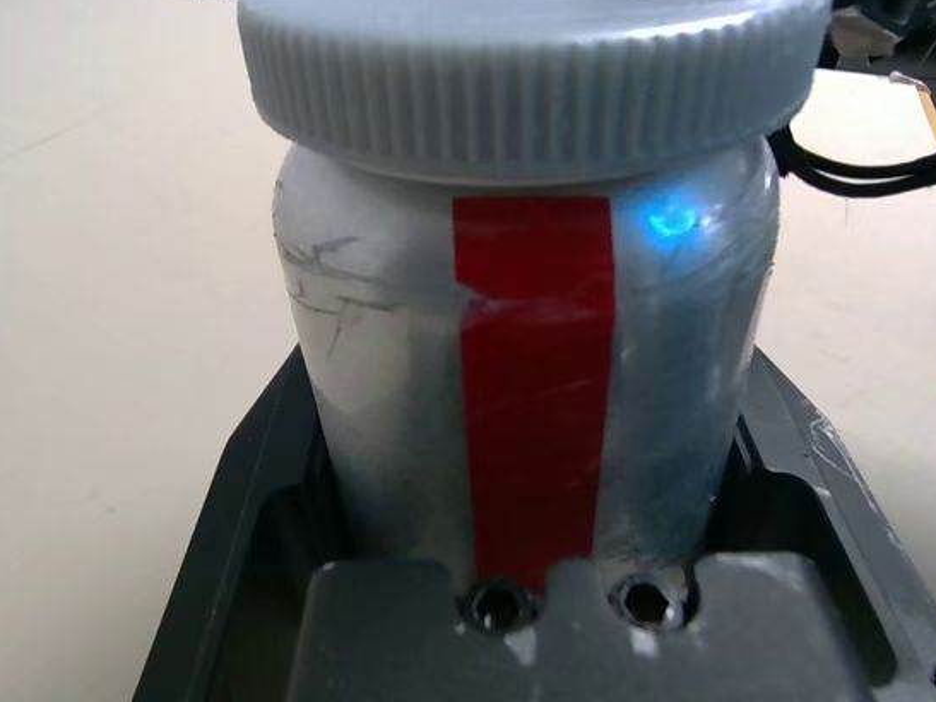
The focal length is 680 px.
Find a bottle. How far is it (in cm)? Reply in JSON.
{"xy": [527, 184], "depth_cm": 5.8}
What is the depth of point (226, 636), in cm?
6.6
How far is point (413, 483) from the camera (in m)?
0.078
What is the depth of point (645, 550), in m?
0.081
